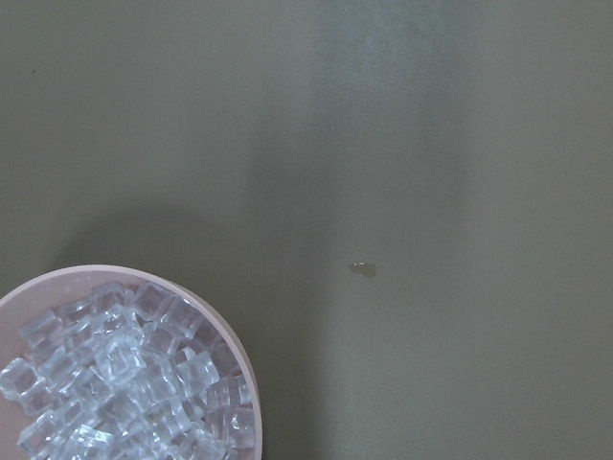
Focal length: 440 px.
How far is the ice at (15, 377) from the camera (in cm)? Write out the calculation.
Real span ≈ 2.1 cm
Opposite edges: (7, 367), (25, 390)
Apparent span = √((25 − 7)² + (390 − 367)²) = 29 px
Distance = focal length × real span / apparent span = 440 × 2.1 / 29 = 31.9 cm
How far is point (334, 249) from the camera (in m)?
0.36
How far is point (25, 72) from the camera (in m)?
0.38
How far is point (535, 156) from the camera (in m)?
0.35
